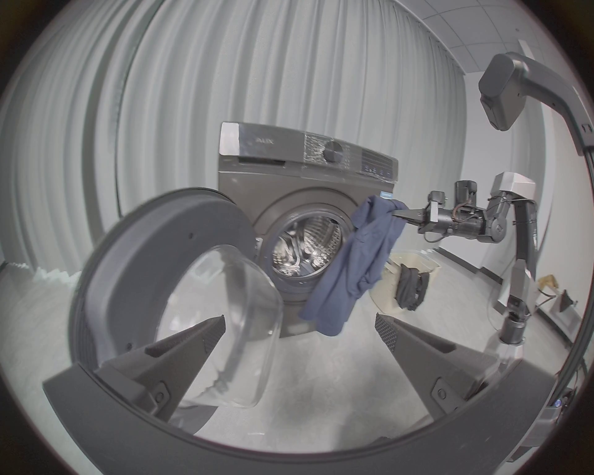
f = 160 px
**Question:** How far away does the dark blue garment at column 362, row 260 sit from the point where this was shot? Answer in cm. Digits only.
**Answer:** 35.5

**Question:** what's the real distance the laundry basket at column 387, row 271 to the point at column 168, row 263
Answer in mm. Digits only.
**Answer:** 1020

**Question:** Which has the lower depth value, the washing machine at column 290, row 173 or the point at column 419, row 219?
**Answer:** point at column 419, row 219

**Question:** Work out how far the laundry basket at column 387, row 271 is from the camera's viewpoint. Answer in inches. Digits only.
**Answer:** 34.5

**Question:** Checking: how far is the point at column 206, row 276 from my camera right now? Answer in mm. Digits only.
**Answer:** 199

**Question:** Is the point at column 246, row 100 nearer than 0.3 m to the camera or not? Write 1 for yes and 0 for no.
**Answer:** 0

